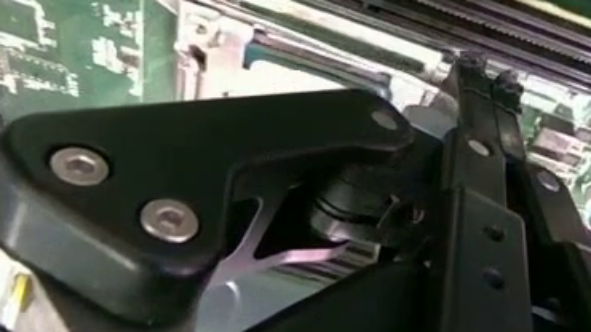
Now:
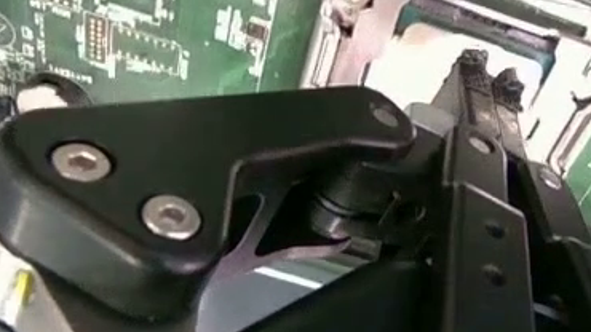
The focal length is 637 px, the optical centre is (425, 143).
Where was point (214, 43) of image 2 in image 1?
[96, 68]
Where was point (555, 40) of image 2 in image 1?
[389, 77]
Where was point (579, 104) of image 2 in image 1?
hidden
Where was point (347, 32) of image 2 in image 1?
[203, 66]
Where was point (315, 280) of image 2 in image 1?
hidden
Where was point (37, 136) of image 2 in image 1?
on the gripper
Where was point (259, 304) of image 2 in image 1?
hidden
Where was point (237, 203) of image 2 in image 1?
on the gripper
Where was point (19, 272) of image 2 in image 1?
on the gripper
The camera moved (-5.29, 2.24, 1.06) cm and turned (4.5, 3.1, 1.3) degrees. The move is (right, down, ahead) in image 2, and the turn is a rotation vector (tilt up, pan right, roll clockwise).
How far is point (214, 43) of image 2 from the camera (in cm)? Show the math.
Match in image 1: (96, 68)
Lens distortion: small
Corrected for the turn = (96, 68) rotated by (-4.5, -3.1, -1.3) degrees = (52, 125)
Disparity in x = 52 - 214 = -162 px
Pixels from centre = 52 - 425 = -373 px
Depth = (focal length * move right - pixels from centre * move ahead) / disparity = (637 * (-5.29) - (-373) * 1.06) / (-162) = (-3369.73 - (-395.38)) / (-162) = -2974.35 / (-162) = 18.4 cm
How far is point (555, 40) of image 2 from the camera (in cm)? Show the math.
Match in image 1: (389, 77)
Lens distortion: small
Corrected for the turn = (389, 77) rotated by (-4.5, -3.1, -1.3) degrees = (354, 128)
Disparity in x = 354 - 555 = -201 px
Pixels from centre = 354 - 425 = -71 px
Depth = (focal length * move right - pixels from centre * move ahead) / disparity = (637 * (-5.29) - (-71) * 1.06) / (-201) = (-3369.73 - (-75.26)) / (-201) = -3294.47 / (-201) = 16.4 cm
